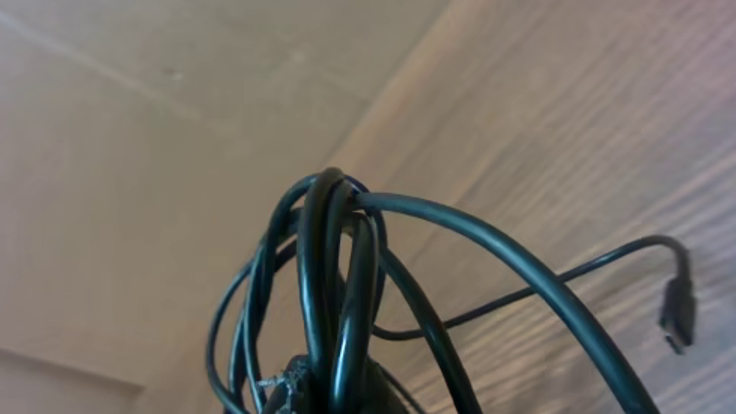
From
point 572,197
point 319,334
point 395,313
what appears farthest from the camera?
point 395,313

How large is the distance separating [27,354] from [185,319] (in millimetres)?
338

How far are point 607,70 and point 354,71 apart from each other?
1.106 ft

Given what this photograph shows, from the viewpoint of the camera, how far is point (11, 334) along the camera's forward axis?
2.866 ft

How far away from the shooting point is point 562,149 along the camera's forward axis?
1.103 ft

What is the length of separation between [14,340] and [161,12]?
0.73 metres

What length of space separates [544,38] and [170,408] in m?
0.81

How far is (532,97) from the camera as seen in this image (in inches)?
15.01

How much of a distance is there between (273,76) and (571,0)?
0.35 metres

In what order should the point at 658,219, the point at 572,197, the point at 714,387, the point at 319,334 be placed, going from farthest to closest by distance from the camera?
the point at 572,197
the point at 658,219
the point at 714,387
the point at 319,334

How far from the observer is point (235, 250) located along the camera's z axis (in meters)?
0.79

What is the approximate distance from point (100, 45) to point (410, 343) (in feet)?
1.59

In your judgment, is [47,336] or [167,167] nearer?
[167,167]

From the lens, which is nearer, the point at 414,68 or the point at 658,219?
the point at 658,219

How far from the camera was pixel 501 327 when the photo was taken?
0.32 metres

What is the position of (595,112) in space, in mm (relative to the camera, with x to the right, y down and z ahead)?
(149, -62, 325)

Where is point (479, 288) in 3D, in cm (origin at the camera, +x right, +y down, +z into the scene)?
(7.8, 5.7, 34.9)

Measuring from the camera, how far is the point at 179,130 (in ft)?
2.08

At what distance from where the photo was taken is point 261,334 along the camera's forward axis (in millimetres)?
630

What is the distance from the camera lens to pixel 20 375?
92.1 centimetres

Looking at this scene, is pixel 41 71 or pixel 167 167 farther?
pixel 167 167

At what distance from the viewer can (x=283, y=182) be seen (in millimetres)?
708

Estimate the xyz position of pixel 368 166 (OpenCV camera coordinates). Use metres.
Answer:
(-0.001, -0.047, 0.564)
